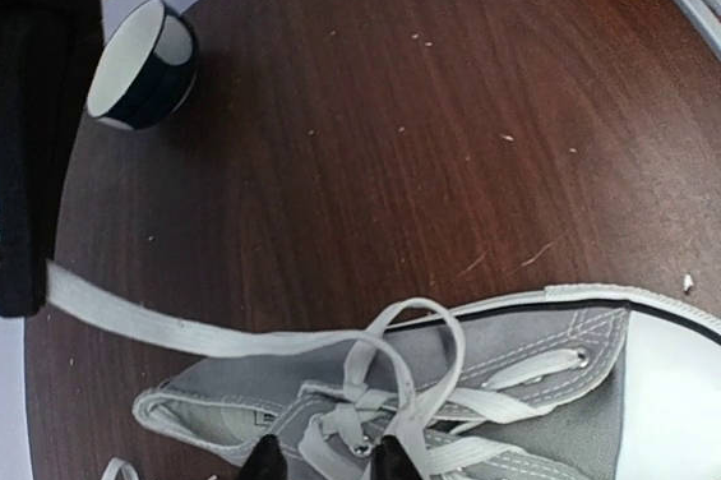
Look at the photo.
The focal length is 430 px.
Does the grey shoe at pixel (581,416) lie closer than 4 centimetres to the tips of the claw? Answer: no
